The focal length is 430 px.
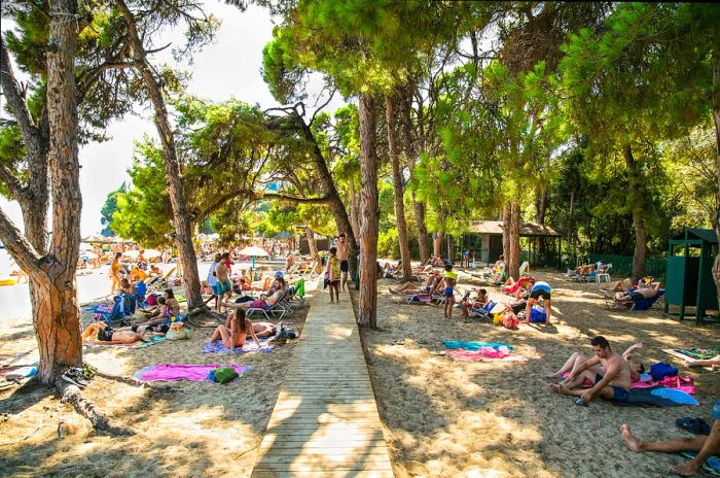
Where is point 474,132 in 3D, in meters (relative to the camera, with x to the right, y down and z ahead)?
(2.05, -1.91, 7.72)

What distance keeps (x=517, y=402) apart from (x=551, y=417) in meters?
0.54

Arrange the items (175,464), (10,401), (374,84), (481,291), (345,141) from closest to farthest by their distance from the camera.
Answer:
(175,464) → (10,401) → (374,84) → (481,291) → (345,141)

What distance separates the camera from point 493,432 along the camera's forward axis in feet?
16.1

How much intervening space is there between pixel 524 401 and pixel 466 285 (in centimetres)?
1224

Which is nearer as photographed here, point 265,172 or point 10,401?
point 10,401

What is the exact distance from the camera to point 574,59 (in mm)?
5445

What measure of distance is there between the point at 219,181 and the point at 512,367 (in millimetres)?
9526

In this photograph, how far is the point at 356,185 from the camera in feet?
77.5

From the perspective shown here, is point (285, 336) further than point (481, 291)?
No

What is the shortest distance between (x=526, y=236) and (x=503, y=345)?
65.5 ft

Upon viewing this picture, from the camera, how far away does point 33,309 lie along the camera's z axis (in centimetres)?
604

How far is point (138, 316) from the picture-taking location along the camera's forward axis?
11.3m

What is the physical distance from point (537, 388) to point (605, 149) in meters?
9.55

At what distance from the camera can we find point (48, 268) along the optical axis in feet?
18.9

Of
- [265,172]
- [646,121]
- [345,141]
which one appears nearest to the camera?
[646,121]

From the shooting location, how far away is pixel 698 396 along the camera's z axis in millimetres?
5957

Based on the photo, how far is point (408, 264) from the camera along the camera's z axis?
17594mm

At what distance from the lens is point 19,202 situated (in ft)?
22.6

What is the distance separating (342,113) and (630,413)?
61.0 feet

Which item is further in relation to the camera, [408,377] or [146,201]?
[146,201]

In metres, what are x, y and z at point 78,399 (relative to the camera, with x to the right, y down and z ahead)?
(-3.47, 1.97, 5.32)

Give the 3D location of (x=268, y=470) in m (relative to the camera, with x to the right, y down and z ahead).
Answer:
(-0.78, 1.97, 3.68)
